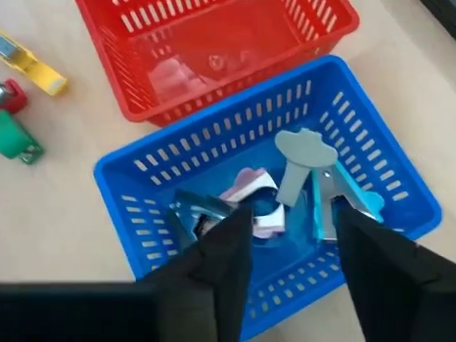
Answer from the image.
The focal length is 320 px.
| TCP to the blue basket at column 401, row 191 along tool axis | 7 centimetres |
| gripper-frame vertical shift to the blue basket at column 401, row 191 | 2 centimetres down |
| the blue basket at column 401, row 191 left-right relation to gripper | Right |
